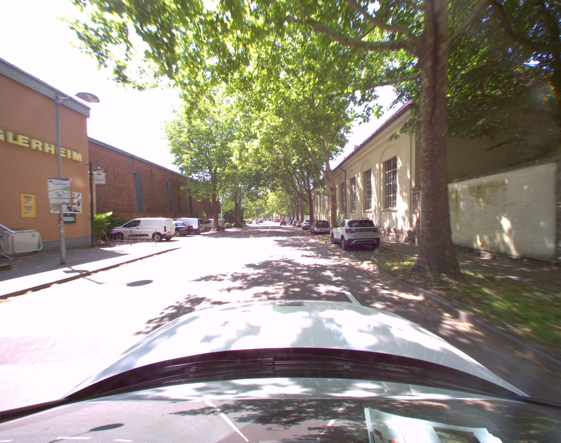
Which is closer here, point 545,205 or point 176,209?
point 545,205

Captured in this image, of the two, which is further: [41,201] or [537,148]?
[41,201]

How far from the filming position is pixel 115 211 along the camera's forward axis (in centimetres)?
1699

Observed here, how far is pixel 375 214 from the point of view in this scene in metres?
15.8

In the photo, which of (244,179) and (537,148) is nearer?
(537,148)

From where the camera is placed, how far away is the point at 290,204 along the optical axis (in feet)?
211

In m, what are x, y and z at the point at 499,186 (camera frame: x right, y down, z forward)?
(6.76, -1.06, 6.61)

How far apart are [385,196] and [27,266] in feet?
58.2

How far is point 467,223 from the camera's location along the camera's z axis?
783cm

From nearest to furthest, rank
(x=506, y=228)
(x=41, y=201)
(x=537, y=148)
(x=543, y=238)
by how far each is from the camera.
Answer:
1. (x=543, y=238)
2. (x=537, y=148)
3. (x=506, y=228)
4. (x=41, y=201)

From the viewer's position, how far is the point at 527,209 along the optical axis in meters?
5.86

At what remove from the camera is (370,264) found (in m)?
6.77

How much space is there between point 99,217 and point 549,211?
19029 millimetres

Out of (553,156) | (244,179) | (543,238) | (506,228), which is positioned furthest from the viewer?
(244,179)

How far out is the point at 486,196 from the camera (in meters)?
7.02

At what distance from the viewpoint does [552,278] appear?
4606 millimetres

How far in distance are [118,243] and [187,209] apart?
1535 centimetres

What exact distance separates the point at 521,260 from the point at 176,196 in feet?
99.1

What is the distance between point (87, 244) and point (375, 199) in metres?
18.5

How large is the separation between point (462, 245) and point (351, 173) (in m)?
14.0

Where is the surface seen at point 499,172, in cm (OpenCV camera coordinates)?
(666, -148, 651)

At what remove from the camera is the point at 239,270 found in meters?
6.68

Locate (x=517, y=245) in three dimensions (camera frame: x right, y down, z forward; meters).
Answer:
(6.80, 0.72, 6.12)
